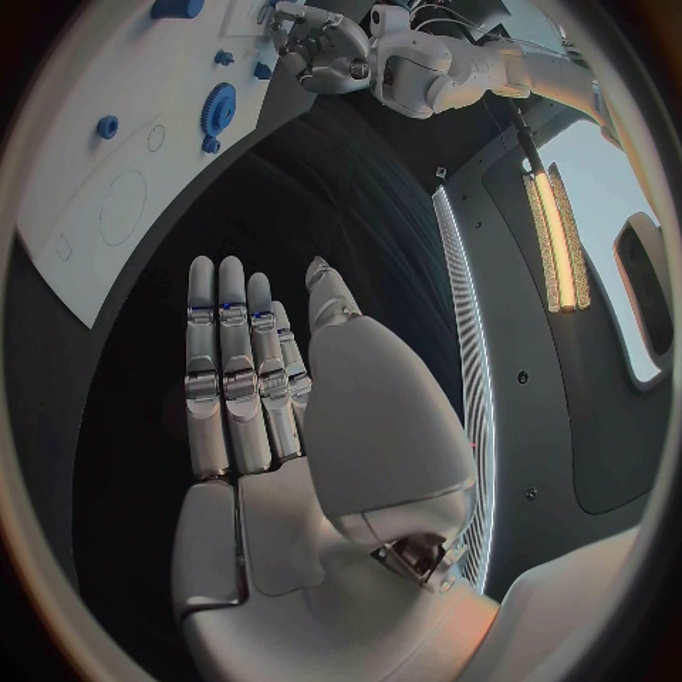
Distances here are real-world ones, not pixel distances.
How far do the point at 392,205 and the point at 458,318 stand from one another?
3.036 ft

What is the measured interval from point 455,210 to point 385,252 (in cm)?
178.0

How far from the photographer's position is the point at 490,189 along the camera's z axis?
146.1 cm

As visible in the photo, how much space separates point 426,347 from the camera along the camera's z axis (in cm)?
106.0

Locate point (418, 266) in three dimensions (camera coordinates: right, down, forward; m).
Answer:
(0.601, -0.435, 1.277)

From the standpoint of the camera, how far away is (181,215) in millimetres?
219

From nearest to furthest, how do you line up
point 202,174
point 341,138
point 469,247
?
point 202,174, point 341,138, point 469,247

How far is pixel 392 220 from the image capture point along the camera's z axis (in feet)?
4.041

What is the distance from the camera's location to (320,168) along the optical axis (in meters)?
0.875

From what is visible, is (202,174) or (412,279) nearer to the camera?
(202,174)

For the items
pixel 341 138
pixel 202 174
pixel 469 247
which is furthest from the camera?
pixel 469 247

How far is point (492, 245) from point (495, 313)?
1.973 feet

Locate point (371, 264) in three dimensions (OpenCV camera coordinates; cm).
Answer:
(18.0, -30.6, 92.2)

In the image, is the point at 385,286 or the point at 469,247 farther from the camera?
the point at 469,247

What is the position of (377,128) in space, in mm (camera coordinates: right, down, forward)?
(559, -2285, 1932)

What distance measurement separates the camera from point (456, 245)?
5.785ft

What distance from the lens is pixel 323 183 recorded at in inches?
33.36

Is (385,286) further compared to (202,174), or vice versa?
(385,286)

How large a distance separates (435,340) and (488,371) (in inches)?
21.05

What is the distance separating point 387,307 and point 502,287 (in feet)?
3.916

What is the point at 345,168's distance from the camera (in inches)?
41.58

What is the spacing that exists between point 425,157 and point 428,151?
8.3 centimetres

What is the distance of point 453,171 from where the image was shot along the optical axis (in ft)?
6.856
